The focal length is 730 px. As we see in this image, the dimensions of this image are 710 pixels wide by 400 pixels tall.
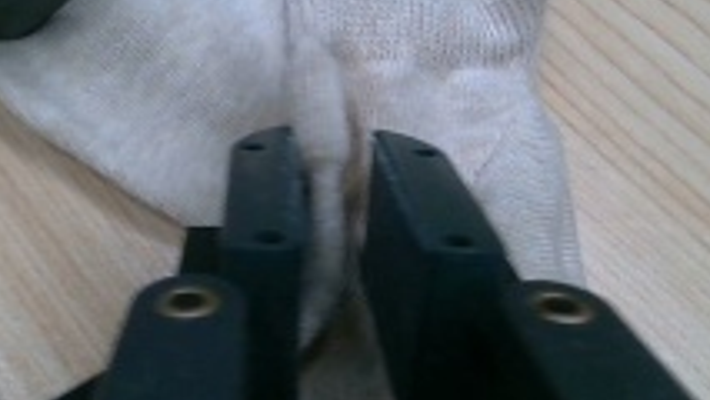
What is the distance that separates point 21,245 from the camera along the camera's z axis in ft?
0.34

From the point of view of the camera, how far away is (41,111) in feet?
0.33

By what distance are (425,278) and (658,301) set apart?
67 mm

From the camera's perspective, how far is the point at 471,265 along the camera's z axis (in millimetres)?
72

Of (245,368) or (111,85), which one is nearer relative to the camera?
(245,368)

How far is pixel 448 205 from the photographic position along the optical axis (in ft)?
0.26

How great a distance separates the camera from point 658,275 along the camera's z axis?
0.412 feet

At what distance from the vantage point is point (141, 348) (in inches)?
2.36

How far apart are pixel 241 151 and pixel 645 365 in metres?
0.05

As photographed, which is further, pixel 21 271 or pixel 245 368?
pixel 21 271

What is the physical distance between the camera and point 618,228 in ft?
0.42

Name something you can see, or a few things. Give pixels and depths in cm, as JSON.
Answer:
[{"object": "sock", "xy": [351, 81], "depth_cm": 10.5}]

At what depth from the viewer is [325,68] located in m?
0.10

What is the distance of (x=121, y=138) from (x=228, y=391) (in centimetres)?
5.6

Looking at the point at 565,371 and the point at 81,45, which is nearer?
the point at 565,371

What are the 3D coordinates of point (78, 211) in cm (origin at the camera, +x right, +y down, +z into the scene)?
(-4.3, 0.2, 10.9)

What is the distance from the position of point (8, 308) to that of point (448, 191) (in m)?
0.07

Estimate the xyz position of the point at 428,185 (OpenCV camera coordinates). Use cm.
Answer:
(0.8, -0.2, 8.4)
